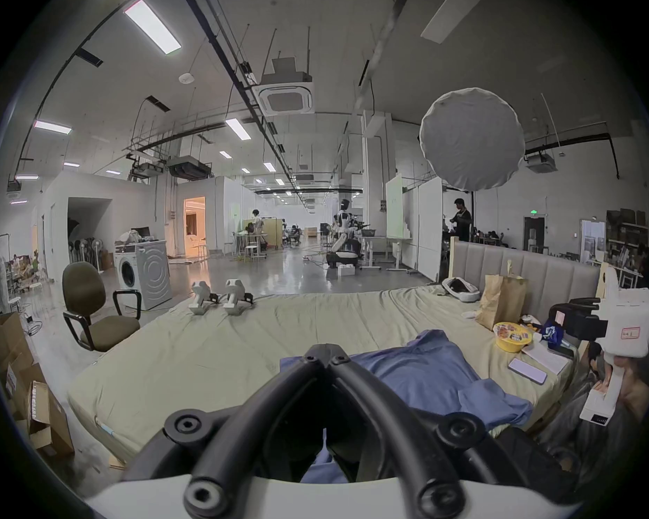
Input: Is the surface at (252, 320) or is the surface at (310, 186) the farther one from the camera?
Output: surface at (310, 186)
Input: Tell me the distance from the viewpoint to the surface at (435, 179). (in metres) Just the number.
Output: 2.74
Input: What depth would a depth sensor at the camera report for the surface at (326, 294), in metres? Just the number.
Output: 1.28
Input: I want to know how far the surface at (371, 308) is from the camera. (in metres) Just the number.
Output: 1.03
